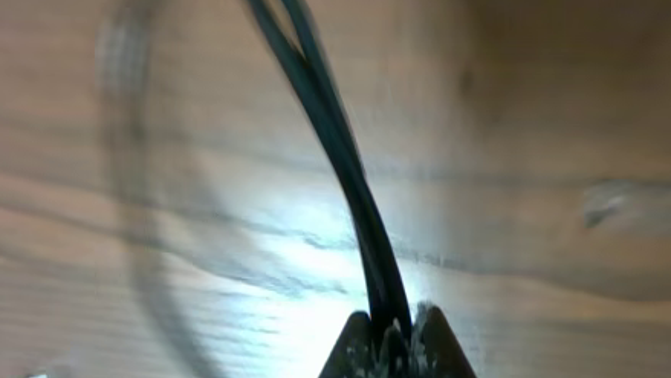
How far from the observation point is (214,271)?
190 mm

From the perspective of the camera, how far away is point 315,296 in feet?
0.600

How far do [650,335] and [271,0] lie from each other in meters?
0.167

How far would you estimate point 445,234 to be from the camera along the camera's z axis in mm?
165

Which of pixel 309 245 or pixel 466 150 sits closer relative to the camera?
pixel 466 150

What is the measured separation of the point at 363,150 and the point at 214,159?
53 mm

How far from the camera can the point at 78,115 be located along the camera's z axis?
18.5 cm

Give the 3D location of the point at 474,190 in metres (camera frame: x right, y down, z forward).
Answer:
(0.046, 0.000, 0.159)

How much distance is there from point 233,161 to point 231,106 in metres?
0.019

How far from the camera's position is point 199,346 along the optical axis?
20.1 cm

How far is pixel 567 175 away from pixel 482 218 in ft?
0.099

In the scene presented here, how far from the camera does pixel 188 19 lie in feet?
0.543

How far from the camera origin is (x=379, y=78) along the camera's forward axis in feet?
0.513

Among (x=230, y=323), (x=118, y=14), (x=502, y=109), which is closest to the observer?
(x=502, y=109)

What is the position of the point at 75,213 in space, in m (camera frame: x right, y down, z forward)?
(-0.097, 0.009, 0.196)

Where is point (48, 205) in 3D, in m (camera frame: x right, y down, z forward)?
(-0.108, 0.006, 0.198)

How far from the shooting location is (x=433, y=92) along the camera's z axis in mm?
154

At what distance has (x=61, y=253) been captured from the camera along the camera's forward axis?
20.3 cm

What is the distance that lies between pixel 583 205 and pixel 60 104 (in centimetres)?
18.3

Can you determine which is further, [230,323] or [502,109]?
[230,323]

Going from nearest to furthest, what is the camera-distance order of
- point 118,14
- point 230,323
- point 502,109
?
1. point 502,109
2. point 118,14
3. point 230,323

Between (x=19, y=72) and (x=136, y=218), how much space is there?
0.213 ft

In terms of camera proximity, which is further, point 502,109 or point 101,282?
point 101,282
